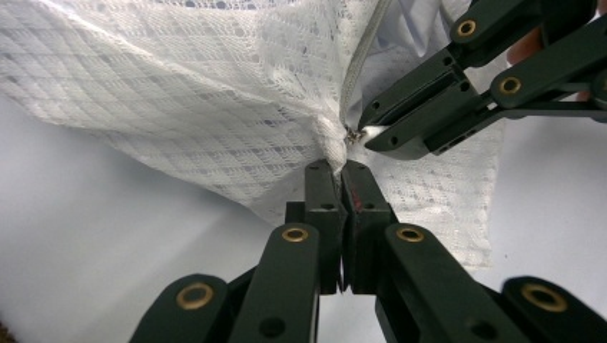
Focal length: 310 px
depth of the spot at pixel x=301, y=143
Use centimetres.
It's about 8.9 cm away.
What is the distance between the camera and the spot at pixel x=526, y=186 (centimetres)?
I'd estimate 17.5 cm.
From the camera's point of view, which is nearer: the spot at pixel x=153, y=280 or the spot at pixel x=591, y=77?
The spot at pixel x=591, y=77, by the look of it.
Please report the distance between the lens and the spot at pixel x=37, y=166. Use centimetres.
12.5 cm or so.
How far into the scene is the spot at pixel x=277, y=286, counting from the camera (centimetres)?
Maybe 5.2 cm.
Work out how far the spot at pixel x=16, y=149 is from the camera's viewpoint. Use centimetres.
12.5 cm.
